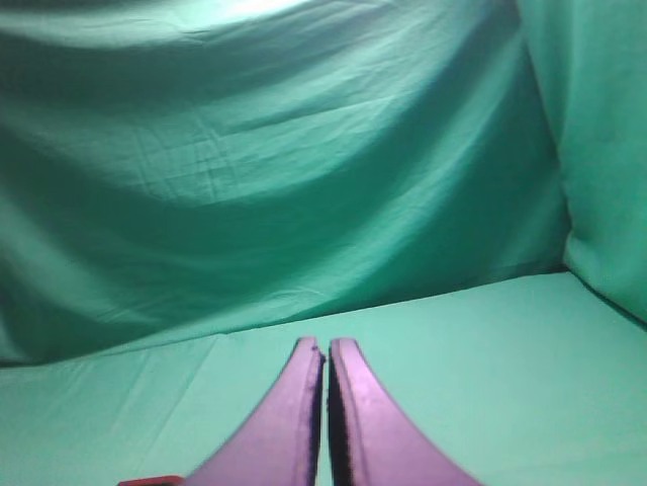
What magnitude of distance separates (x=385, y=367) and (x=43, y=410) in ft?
1.556

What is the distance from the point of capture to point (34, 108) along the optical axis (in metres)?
0.657

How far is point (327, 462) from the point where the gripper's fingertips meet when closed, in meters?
0.030

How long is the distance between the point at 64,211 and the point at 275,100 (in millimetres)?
357

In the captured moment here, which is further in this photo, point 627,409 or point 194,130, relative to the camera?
point 194,130

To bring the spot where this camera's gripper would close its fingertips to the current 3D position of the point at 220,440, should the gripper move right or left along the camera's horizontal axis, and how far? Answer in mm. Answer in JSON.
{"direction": "left", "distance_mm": 104}

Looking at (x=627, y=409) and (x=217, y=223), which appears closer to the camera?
(x=627, y=409)

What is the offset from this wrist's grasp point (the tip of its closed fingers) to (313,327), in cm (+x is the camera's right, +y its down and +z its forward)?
(-1.5, 11.5, 55.6)

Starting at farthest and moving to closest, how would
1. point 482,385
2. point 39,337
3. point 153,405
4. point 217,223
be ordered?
point 39,337, point 217,223, point 153,405, point 482,385

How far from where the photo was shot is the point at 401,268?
26.36 inches

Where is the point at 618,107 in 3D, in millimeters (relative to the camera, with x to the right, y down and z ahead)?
(260, -104, 445)

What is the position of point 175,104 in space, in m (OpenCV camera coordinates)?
(-0.191, -0.152, 0.634)

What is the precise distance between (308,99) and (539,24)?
26.5 centimetres

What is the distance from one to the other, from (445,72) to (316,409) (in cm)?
54.8

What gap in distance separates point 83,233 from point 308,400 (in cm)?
73.5

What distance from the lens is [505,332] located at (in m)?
0.526

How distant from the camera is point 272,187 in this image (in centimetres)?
64.9

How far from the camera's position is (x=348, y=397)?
84 mm

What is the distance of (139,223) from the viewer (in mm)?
706

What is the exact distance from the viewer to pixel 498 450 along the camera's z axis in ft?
1.260

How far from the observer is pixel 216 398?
1.903 feet

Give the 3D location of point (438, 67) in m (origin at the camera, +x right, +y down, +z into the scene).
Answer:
(0.129, -0.180, 0.571)

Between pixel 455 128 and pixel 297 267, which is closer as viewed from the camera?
pixel 455 128

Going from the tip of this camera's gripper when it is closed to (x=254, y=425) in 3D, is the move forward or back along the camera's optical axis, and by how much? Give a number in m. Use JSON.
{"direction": "back", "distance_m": 0.044}

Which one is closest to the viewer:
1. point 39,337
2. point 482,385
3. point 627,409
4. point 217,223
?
point 627,409

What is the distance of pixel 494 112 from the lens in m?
0.588

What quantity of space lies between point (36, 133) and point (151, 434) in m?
0.420
